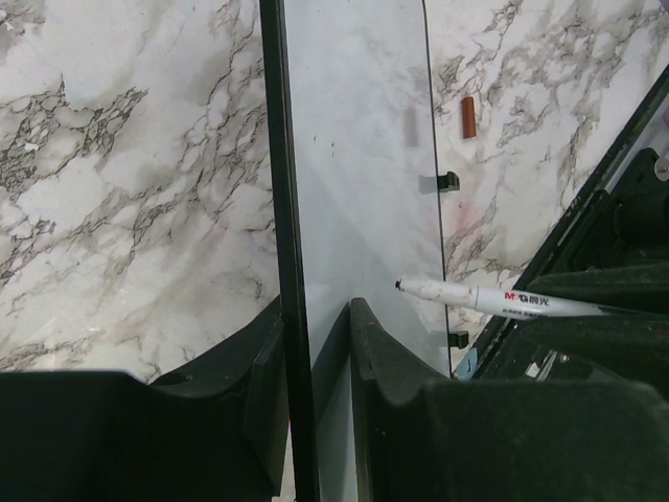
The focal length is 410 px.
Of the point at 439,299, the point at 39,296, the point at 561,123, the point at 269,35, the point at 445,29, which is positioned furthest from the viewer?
the point at 561,123

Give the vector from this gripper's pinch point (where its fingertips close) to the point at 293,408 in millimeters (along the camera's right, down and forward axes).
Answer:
(-6, 23, -37)

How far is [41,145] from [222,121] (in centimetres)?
13.1

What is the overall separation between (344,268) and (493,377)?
14.02 inches

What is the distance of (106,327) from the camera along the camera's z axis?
12.10 inches

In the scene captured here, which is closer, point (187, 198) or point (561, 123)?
point (187, 198)

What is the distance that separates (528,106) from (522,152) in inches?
2.09

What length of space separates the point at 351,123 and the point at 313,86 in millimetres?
35

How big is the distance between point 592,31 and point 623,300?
0.497 metres

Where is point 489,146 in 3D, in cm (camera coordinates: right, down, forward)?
(16.1, -11.5, 42.9)

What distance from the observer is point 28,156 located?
0.957 ft

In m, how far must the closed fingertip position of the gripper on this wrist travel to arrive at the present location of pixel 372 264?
0.036

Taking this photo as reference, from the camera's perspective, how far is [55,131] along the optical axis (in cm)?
29.7

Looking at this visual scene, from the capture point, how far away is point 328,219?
132 mm

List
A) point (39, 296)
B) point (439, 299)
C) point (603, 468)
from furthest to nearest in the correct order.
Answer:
1. point (39, 296)
2. point (439, 299)
3. point (603, 468)

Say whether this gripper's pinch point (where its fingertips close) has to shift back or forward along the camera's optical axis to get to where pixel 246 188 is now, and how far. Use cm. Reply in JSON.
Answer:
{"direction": "forward", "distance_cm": 19.4}

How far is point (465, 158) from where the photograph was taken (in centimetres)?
41.9

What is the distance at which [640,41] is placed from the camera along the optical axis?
1.672 ft

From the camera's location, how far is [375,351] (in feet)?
0.303

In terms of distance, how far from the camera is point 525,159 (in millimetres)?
446

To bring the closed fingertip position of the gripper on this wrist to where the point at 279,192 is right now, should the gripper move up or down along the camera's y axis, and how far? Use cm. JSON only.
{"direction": "up", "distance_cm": 3.6}

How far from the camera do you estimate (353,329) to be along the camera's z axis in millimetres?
112

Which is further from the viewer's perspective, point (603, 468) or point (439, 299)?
point (439, 299)

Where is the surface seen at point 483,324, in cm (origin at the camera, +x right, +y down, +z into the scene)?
(15.2, 7.1, 42.5)

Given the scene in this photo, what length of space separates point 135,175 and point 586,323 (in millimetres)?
311

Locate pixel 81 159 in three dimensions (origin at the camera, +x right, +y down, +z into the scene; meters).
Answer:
(-0.191, -0.072, 0.302)

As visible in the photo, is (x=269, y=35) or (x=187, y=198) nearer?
(x=269, y=35)
